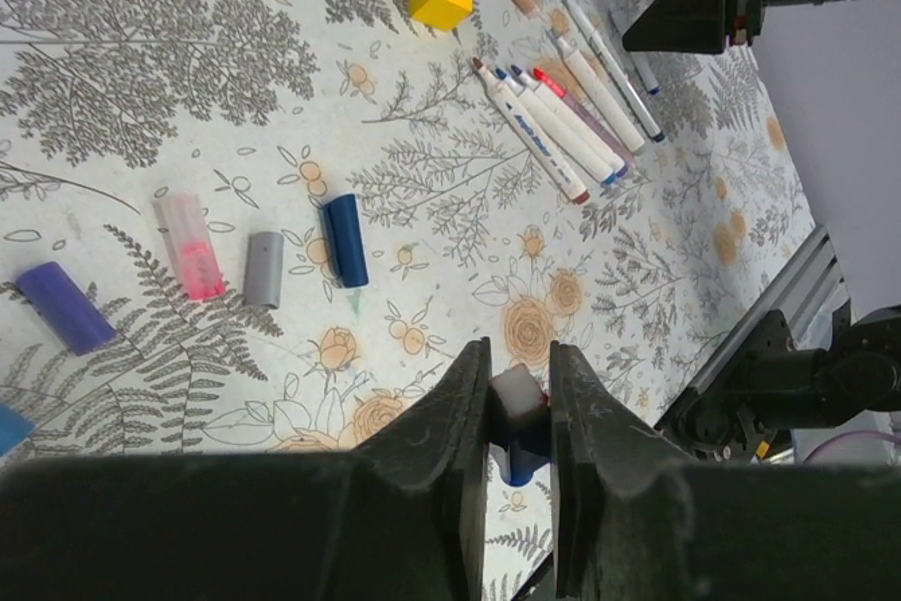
Between the thin white pen located at (574, 10) and the yellow cube, which is at greater depth?
Answer:
The thin white pen.
Give me the longest visible dimension of the blue cap located at (49, 288). In centimeters, please.
Answer:
About 3.0 cm.
the depth at the blue cap located at (49, 288)? In centimeters, please.
Answer:
About 18.3 cm.
